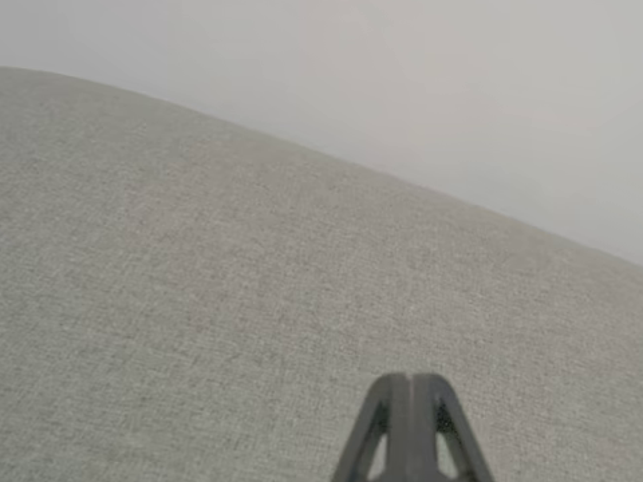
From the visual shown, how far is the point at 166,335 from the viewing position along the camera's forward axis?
0.877ft

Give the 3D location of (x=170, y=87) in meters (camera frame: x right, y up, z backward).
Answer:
(-0.135, 0.138, -0.627)

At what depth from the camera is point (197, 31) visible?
0.601 meters

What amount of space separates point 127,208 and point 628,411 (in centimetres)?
25.8

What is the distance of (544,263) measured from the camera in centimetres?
37.2

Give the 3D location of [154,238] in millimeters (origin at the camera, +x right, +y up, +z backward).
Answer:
(-77, 0, -320)

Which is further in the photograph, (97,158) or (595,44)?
(595,44)

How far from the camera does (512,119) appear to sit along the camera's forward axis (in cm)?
59.8

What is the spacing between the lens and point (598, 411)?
27.5cm

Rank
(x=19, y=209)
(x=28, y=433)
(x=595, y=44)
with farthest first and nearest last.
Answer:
1. (x=595, y=44)
2. (x=19, y=209)
3. (x=28, y=433)

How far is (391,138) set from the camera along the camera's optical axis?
62.3 centimetres

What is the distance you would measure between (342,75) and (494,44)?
138mm

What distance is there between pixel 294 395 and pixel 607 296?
20.3 centimetres

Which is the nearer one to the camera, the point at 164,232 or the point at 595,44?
the point at 164,232

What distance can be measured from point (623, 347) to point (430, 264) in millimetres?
110

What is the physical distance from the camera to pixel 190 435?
23.0 centimetres

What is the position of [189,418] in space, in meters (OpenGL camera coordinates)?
(-0.047, -0.063, -0.236)

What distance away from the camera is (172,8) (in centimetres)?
59.4

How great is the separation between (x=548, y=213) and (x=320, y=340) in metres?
0.429

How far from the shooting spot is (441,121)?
0.608m

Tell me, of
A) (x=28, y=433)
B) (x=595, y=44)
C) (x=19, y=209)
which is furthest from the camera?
(x=595, y=44)

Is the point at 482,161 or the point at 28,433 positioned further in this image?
the point at 482,161

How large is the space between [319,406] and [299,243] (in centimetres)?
11.0
